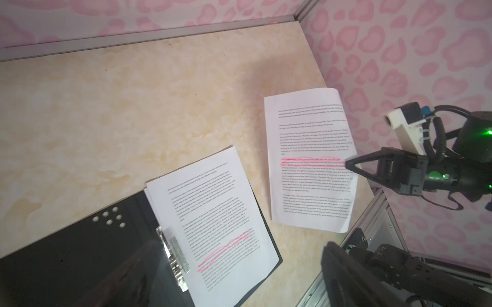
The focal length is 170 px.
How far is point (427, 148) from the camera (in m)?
0.306
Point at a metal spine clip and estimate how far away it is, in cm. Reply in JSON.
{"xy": [173, 261], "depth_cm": 33.7}
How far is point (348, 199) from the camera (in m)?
0.367
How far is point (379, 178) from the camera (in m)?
0.332
